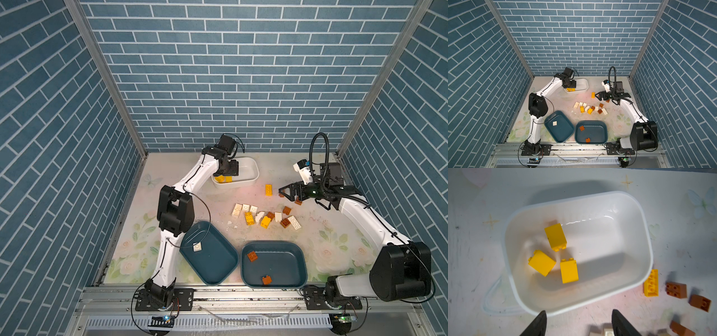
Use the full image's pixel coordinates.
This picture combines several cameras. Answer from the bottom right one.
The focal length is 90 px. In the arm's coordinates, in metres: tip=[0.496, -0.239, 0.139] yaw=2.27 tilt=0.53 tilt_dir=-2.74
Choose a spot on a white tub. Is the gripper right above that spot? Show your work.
White tub: at (601, 249)
Going straight down, the gripper lands at: (568, 286)
Gap right in the image ~ 0.076 m
Gap up in the image ~ 0.079 m
Image right, in the arm's axes = (cos(yaw), sin(yaw)) = (cos(2.27), sin(2.27)) = (-0.644, 0.765)
Image up, in the arm's axes = (-sin(yaw), cos(yaw)) = (-0.765, -0.644)
Move = gap right * image right + gap up * image up = 0.076 * (-0.644, 0.765) + 0.079 * (-0.765, -0.644) = (-0.109, 0.007) m
Goal = tip + move = (0.496, -0.239) + (-0.109, 0.007) = (0.387, -0.232) m
Distance to move = sqrt((-0.109)**2 + 0.007**2) = 0.109 m
Lined up (within 0.02 m)? 0.109 >= 0.02, so no
